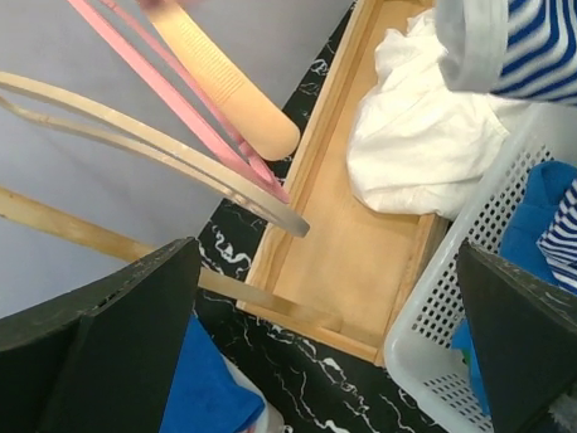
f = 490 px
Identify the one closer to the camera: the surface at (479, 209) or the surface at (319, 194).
The surface at (479, 209)
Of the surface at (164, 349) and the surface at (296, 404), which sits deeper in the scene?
The surface at (296, 404)
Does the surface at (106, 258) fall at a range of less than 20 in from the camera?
No
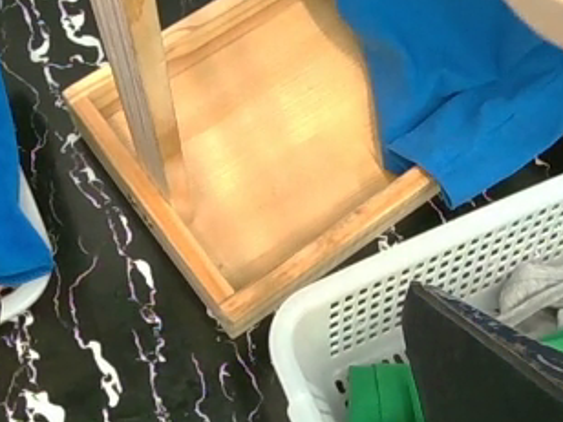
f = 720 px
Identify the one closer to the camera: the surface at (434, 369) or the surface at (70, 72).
The surface at (434, 369)
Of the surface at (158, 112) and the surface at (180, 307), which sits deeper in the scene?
The surface at (180, 307)
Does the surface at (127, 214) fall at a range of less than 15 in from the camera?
No
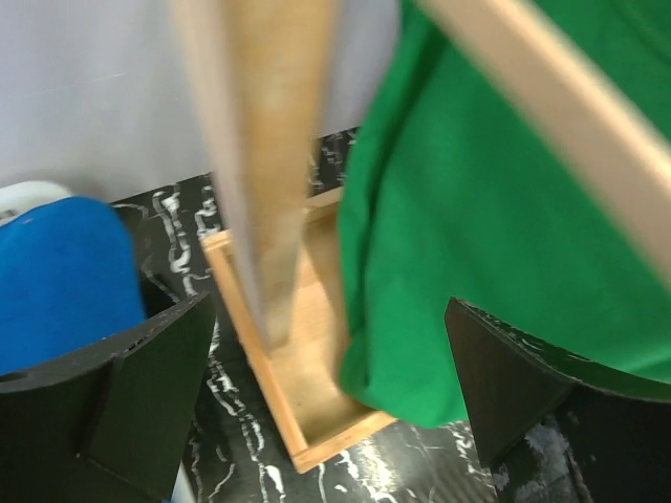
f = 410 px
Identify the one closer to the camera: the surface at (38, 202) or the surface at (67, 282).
The surface at (67, 282)
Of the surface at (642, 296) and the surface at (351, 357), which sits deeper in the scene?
The surface at (351, 357)
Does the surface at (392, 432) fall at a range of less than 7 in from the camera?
No
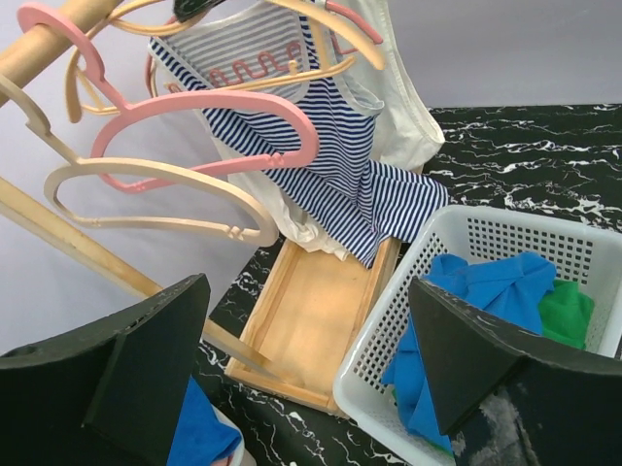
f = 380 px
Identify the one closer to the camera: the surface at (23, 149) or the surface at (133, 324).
The surface at (133, 324)
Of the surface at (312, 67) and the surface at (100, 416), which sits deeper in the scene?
The surface at (312, 67)
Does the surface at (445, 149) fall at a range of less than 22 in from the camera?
No
